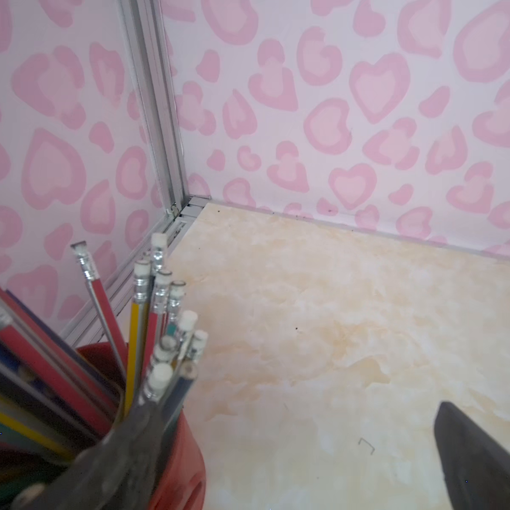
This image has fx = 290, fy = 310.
> With a tolerance of 4.8cm, is the gripper pointed at the red pencil cup at pixel column 182, row 484? (yes/no)
No
> Would the gripper still be short of the red pencil cup at pixel column 182, row 484 after advancing 0.7cm in the direction it points? (yes/no)
Yes
